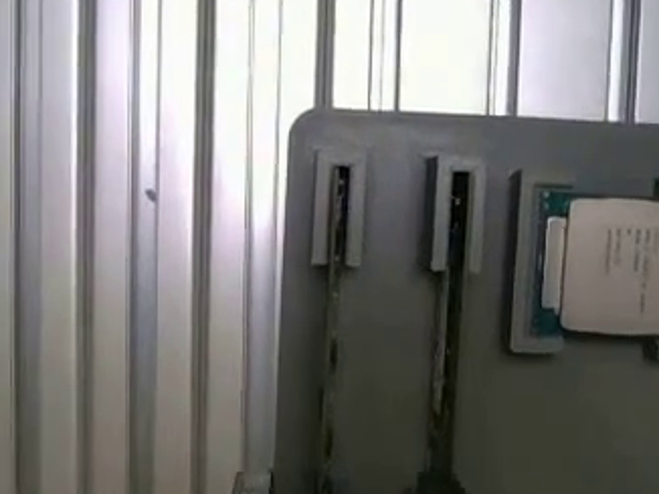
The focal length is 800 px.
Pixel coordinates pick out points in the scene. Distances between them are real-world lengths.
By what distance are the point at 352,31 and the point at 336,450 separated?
0.460ft

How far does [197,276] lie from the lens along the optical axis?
0.271 meters

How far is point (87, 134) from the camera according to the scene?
0.884 feet

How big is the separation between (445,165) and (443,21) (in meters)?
0.060

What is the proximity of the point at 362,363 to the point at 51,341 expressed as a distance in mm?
108

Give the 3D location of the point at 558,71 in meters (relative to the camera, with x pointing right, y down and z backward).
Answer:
(0.076, -0.058, -0.271)

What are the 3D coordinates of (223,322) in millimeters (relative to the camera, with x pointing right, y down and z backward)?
(-37, 26, -272)

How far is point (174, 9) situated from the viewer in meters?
0.268

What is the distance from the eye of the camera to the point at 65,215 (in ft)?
0.883

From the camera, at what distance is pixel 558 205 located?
253 mm

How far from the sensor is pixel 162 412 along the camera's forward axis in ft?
0.894

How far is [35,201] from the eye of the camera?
27.0cm

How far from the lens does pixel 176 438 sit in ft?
0.895

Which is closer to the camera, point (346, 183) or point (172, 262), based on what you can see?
point (346, 183)

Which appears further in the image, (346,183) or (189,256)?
(189,256)

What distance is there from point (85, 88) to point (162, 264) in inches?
2.58
